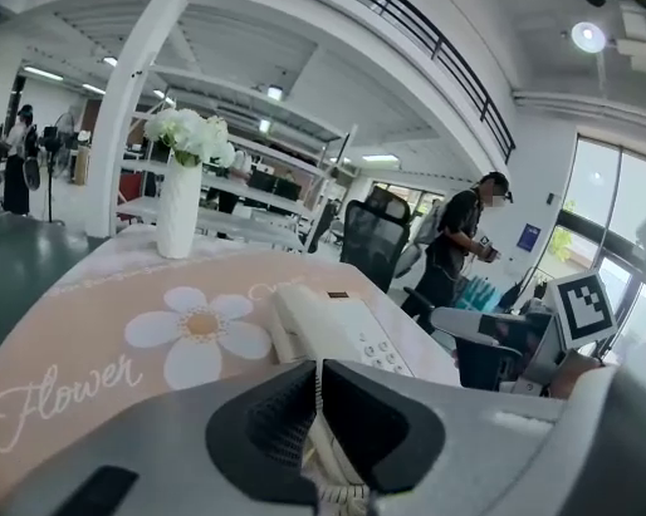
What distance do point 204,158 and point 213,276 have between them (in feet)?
0.649

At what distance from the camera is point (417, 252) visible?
1351 millimetres

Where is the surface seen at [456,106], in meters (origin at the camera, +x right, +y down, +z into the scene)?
(1.535, -1.767, 1.592)

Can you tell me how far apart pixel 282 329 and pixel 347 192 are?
5206 millimetres

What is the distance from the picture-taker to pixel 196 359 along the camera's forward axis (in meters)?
0.166

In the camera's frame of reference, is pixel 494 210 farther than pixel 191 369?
Yes

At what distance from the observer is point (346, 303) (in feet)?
0.864

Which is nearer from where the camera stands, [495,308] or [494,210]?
[495,308]

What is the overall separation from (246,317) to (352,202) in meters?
0.975

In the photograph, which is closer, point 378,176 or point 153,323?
point 153,323

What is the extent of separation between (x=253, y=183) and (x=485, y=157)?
10.740ft

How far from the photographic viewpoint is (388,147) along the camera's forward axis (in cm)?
352.2

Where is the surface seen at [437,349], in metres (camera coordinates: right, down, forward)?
(0.252, 0.200, 0.354)

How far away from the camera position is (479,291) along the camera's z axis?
214.3 cm

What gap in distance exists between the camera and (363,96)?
2.236m

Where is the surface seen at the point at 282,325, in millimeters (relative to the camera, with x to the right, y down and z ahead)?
(-41, 69, 183)

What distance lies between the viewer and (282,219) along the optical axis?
2.386m

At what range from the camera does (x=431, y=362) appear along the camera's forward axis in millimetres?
307

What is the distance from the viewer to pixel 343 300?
26.6cm

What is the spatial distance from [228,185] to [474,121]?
9.788 feet

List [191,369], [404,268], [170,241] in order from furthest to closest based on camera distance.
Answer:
[404,268], [170,241], [191,369]

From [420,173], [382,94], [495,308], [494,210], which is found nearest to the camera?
[382,94]

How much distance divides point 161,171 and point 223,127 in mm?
1706
